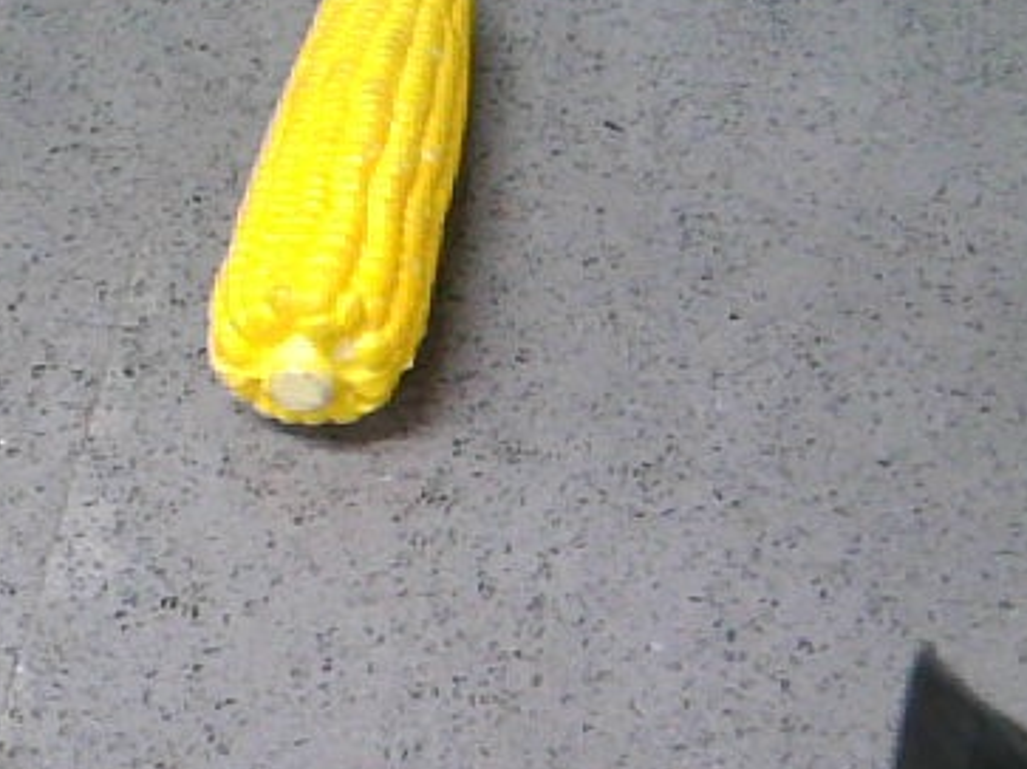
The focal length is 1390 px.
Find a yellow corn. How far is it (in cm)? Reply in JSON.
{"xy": [323, 292], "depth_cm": 29.4}
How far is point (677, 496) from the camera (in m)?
0.319
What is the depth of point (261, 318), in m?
0.297
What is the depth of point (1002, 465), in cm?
32.3
